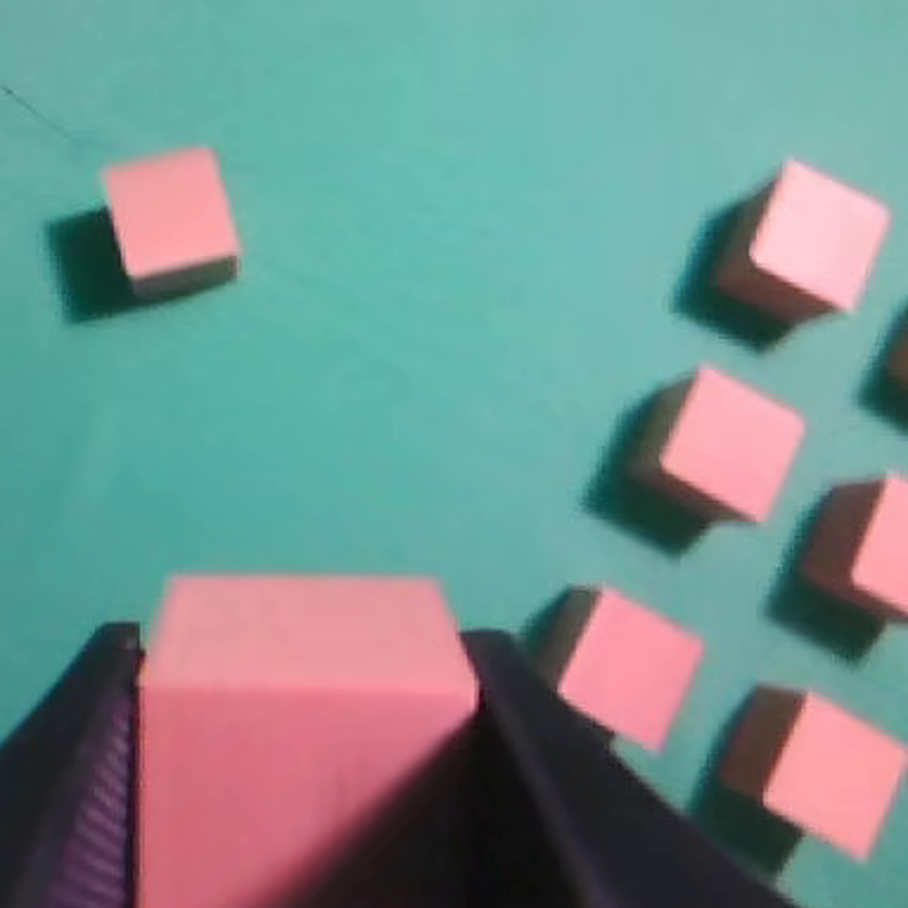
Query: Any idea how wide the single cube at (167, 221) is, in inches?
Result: 1.3 inches.
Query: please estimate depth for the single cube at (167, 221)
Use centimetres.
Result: 31.1 centimetres.
